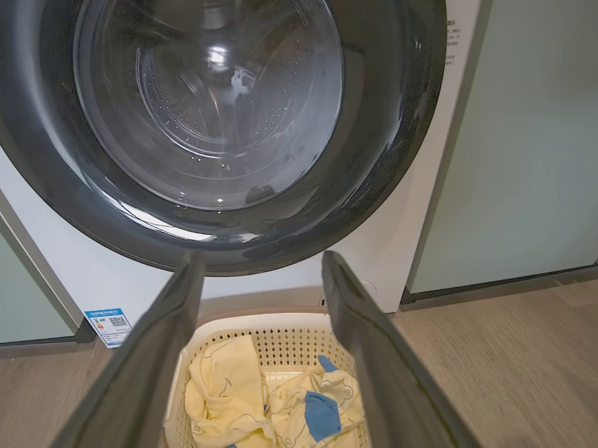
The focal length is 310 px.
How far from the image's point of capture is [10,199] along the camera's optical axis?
35.5cm

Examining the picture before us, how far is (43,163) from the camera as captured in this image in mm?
312

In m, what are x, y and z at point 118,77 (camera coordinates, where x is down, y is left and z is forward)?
(-0.166, 0.203, 0.319)

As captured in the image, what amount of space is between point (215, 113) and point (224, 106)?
0.014 m

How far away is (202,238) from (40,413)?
1.600ft

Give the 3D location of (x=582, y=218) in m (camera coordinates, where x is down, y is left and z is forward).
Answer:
(-0.011, -0.496, 0.567)

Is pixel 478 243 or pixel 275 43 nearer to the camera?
pixel 275 43

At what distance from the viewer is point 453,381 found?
21.91 inches

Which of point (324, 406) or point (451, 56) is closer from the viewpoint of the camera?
point (451, 56)

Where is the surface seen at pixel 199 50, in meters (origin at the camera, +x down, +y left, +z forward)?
(-0.193, 0.109, 0.323)

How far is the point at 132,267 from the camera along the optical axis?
0.456 meters

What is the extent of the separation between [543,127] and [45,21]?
0.605 metres

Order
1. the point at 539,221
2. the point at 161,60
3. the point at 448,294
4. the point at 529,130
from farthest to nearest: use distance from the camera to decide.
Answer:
the point at 448,294, the point at 539,221, the point at 529,130, the point at 161,60

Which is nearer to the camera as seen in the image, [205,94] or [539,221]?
[205,94]

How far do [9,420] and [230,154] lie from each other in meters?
0.645

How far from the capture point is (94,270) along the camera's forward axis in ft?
1.465

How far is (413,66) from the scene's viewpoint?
1.025ft

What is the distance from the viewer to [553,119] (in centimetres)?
43.0

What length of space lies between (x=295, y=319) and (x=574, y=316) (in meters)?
0.596

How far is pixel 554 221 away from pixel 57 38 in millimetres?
759

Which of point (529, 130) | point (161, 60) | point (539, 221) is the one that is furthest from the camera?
point (539, 221)

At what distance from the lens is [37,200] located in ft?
1.184

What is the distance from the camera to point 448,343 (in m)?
0.616
